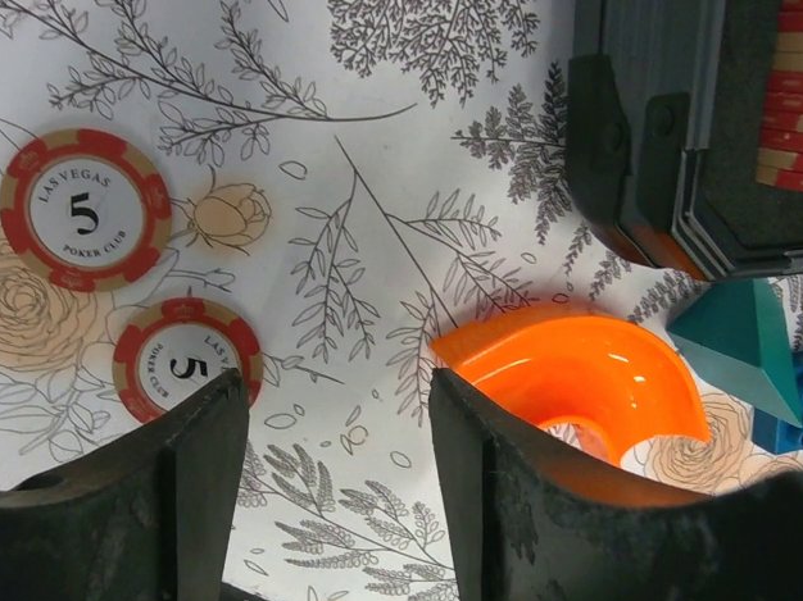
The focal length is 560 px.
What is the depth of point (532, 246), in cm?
15.9
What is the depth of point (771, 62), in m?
0.102
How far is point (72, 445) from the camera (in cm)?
15.2
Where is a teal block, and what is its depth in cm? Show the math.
Pixel: (730, 336)
Endpoints: (707, 292), (796, 426)
Apparent size = √((796 - 707)² + (426 - 292)²) = 161 px
Physical size ≈ 4.4 cm
Distance from the camera = focal length × physical size / apparent size = 560 × 4.4 / 161 = 15.3 cm
